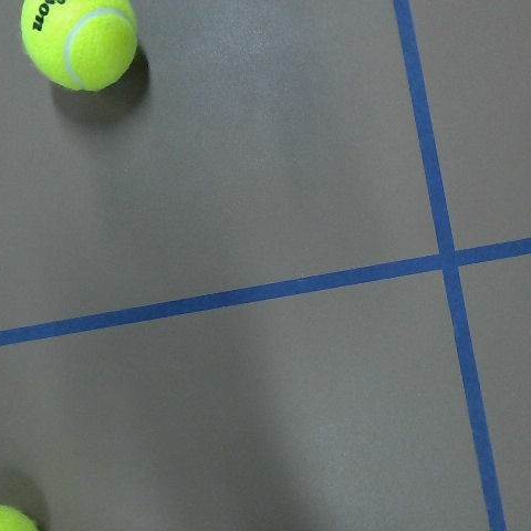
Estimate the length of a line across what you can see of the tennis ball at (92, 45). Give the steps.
True size ~ 6.5 cm
Edge pixels: (24, 45), (136, 45)
Size in pixels = 136 - 24 = 112 px
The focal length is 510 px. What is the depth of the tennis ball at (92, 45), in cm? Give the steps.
Distance = focal length * true size / size in pixels = 510 * 6.5 / 112 = 29.6 cm
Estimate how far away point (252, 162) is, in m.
0.340
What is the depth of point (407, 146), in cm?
33.2
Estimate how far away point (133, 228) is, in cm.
34.5
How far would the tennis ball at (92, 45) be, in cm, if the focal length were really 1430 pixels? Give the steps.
Distance = focal length * true size / size in pixels = 1430 * 6.5 / 112 = 83.0 cm
